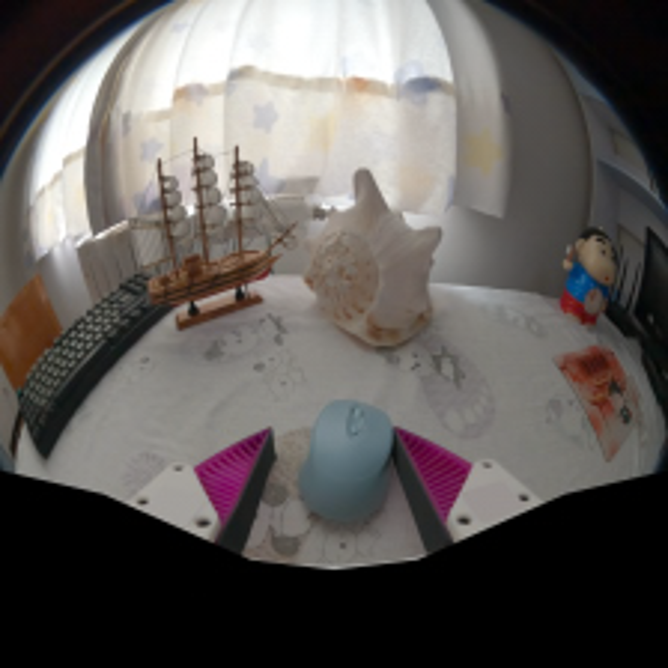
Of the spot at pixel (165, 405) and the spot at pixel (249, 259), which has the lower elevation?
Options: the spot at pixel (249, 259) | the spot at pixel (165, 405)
the spot at pixel (165, 405)
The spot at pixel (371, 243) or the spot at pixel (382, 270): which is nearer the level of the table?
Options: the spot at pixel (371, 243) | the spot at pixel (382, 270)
the spot at pixel (382, 270)
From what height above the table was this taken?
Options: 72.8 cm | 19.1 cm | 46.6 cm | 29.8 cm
19.1 cm
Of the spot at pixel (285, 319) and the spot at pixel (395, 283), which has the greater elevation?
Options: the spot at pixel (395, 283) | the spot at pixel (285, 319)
the spot at pixel (395, 283)
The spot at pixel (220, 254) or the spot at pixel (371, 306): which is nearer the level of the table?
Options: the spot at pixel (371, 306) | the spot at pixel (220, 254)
the spot at pixel (371, 306)
